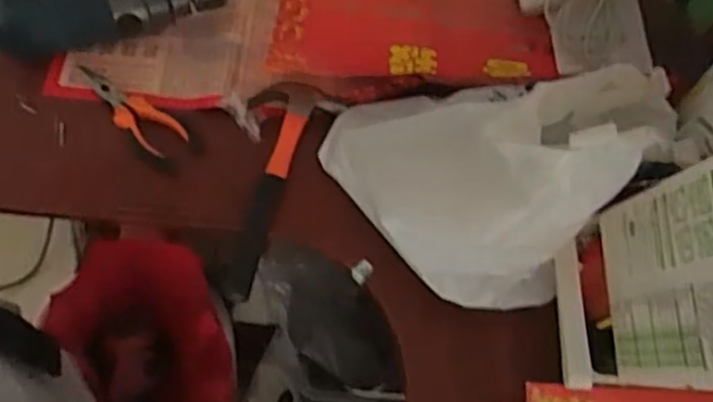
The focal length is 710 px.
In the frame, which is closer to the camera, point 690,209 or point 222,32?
point 690,209

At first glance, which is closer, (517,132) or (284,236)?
(517,132)

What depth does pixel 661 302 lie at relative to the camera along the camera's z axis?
20.29 inches

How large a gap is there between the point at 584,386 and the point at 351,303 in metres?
0.586

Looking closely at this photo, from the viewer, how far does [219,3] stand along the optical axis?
0.764m

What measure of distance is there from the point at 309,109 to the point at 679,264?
38.8 cm

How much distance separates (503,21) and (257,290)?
1.793ft

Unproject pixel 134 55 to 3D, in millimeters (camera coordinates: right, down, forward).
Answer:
(-240, -158, 773)

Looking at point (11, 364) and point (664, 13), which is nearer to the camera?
point (11, 364)

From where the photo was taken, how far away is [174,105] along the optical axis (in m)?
0.739

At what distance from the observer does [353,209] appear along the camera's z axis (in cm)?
68.7

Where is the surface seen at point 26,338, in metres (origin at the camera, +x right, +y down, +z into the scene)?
(-0.261, 0.109, 0.565)

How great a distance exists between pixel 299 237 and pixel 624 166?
0.319m

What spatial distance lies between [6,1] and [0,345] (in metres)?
0.389

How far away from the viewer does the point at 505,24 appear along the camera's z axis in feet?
2.665

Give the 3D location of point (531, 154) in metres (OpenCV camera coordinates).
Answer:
(0.116, -0.031, 0.471)

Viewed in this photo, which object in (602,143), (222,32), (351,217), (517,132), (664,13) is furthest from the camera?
(664,13)

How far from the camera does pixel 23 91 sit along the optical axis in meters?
0.725

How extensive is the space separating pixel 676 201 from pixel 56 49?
59.7 centimetres

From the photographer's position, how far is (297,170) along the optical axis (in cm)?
70.8

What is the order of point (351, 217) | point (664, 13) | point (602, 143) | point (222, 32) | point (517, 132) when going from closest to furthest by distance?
point (602, 143) < point (517, 132) < point (351, 217) < point (222, 32) < point (664, 13)

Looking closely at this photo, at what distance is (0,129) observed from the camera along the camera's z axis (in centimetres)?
71.8

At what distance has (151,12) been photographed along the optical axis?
741mm
